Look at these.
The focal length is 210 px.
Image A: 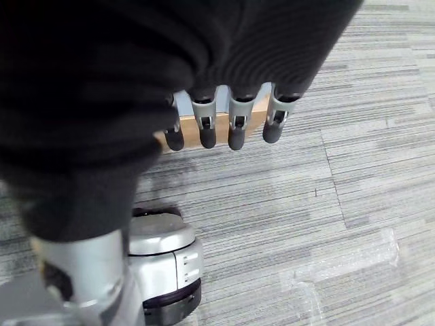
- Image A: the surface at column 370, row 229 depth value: 23.0in
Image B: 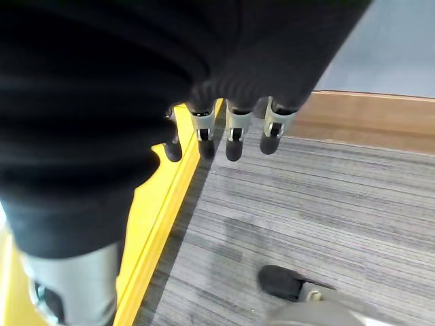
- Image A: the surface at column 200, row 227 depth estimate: 21.1in
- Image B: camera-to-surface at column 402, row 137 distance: 20.5in
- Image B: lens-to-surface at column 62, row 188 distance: 2.3in
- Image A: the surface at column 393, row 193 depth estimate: 24.1in
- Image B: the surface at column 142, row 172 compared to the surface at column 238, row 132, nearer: The surface at column 142, row 172
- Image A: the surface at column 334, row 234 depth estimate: 22.4in
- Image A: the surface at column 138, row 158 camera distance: 2.9in
